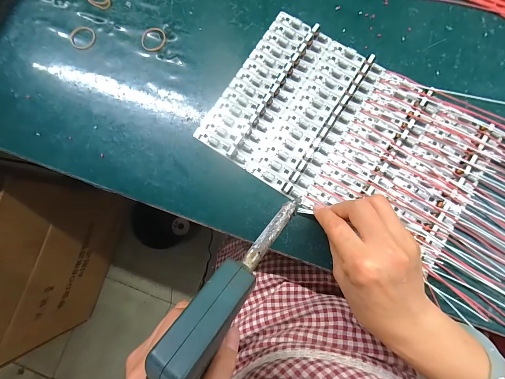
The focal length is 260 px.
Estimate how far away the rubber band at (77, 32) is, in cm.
32.5
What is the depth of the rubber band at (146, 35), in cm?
31.9
